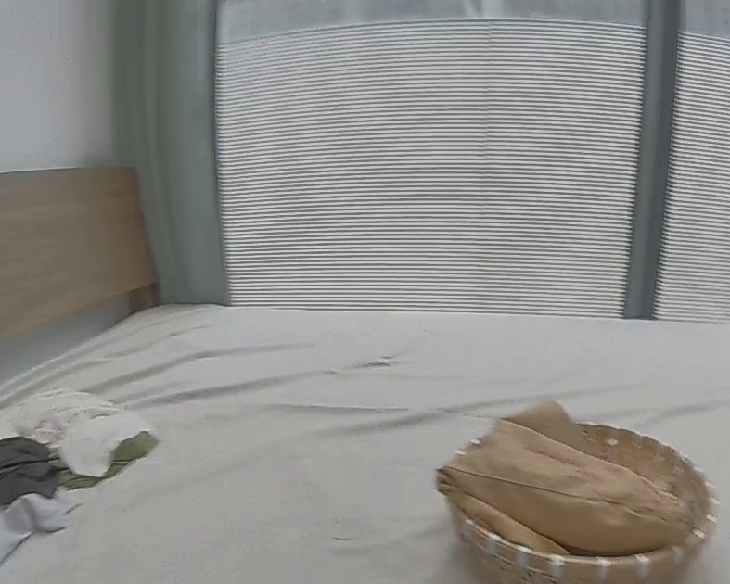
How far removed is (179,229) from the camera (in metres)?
1.597

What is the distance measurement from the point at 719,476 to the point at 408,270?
1.158 metres

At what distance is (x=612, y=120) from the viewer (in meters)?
1.299

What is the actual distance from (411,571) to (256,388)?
559 millimetres

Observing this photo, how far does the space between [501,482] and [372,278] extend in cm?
122.4

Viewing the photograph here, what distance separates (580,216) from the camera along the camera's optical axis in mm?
1374

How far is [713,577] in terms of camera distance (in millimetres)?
321

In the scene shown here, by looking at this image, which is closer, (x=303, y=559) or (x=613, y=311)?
(x=303, y=559)

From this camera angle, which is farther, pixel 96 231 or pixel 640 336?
pixel 96 231

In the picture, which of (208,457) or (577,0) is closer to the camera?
(208,457)

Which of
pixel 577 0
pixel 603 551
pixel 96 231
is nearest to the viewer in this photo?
pixel 603 551

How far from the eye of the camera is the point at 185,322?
56.46 inches

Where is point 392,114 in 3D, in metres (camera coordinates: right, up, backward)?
(0.069, 0.548, -1.486)

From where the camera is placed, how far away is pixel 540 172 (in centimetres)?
138.8

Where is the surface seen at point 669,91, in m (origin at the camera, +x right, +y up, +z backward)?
(0.794, 0.594, -1.121)

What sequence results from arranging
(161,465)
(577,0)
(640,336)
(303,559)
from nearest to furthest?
(303,559), (161,465), (640,336), (577,0)

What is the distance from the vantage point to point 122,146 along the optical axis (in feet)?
5.237

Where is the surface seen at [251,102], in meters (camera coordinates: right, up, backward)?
(-0.390, 0.625, -1.614)

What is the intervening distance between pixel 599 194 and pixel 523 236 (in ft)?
0.888

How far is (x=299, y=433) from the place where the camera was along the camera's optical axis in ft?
2.394

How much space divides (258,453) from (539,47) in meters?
1.329

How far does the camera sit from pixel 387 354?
3.448 ft

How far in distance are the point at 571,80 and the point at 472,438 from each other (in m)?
1.167
